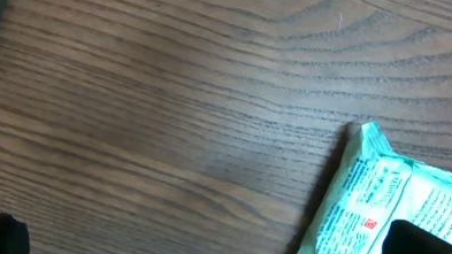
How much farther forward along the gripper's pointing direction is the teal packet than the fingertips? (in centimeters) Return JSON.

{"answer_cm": 7.4}

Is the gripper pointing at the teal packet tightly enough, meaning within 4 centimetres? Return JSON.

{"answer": false}

